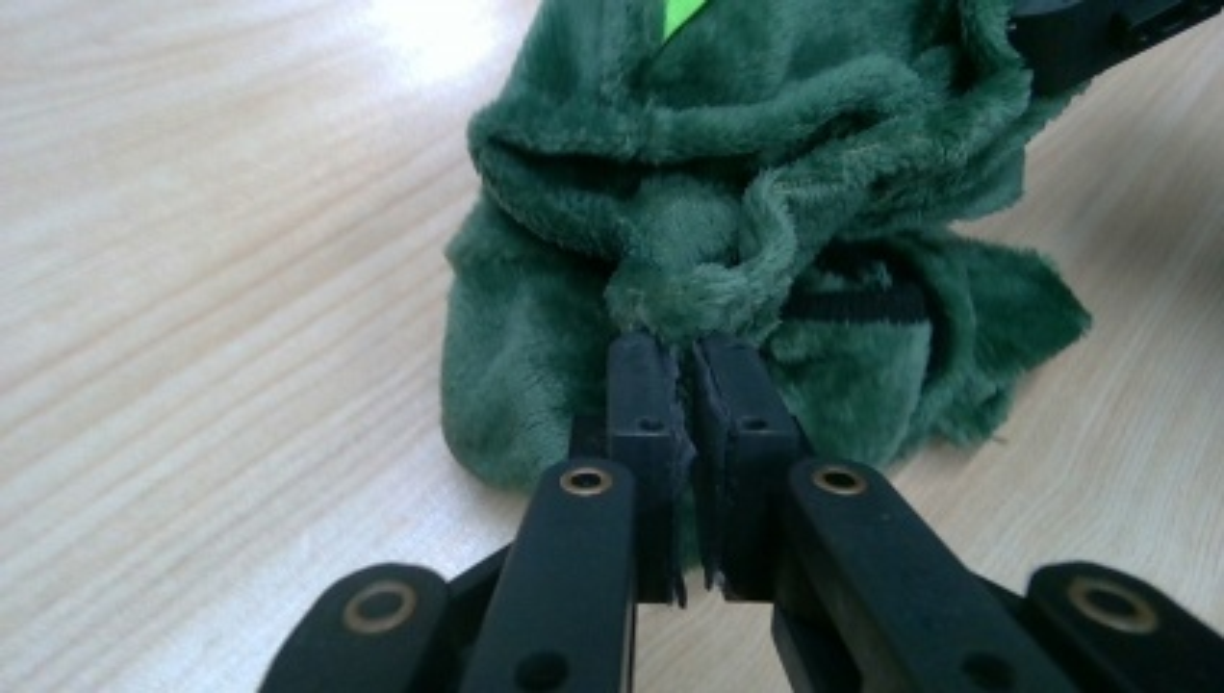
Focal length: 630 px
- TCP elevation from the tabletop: 0.06 metres.
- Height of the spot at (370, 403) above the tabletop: 0.00 metres.
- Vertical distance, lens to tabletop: 0.16 metres.
